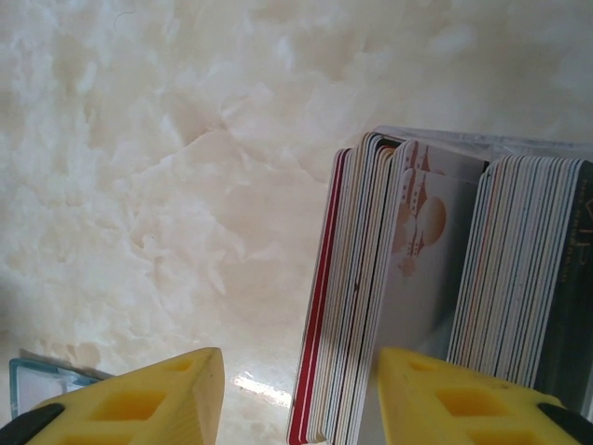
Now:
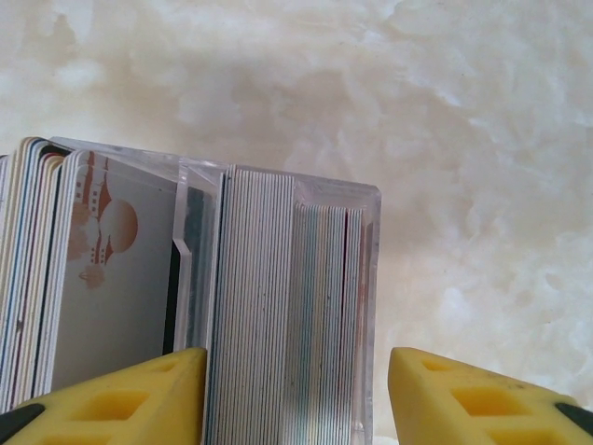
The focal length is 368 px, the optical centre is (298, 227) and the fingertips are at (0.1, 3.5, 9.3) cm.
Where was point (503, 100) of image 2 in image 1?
out of view
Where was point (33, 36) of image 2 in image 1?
[412, 9]
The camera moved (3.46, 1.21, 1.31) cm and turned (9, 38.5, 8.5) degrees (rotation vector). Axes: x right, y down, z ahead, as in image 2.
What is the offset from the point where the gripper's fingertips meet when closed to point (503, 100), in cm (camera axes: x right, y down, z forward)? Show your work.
Match in image 1: out of view, so can't triangulate
Estimated depth ~ 20.2 cm
Right of the camera ~ 11.4 cm
Down from the camera ~ -7.0 cm
Offset = (right, down, depth) - fingertips = (11.4, -7.0, 20.2) - (0.1, 3.5, 9.3) = (11.3, -10.5, 10.9) cm
Between the fingers? no
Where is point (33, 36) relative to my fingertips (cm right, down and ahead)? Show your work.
Match in image 1: (412, 9)
Lens distortion: small
With the camera's turn undone = (412, 9) rotated by (-9, -38.5, -8.5) degrees = (126, 78)
Parallax in x = 126 - 33 = 93 px
Pixels from centre = 126 - 298 = -172 px
Depth = (focal length * move right - pixels from centre * move ahead) / parallax = (368 * 3.46 - (-172) * 1.31) / 93 = (1273.28 - (-225.32)) / 93 = 1498.6 / 93 = 16.1 cm
Right of the camera ~ -11.8 cm
Down from the camera ~ -8.4 cm
Offset = (right, down, depth) - fingertips = (-11.8, -8.4, 16.1) - (0.1, 3.5, 9.3) = (-11.9, -11.9, 6.8) cm
Between the fingers? no
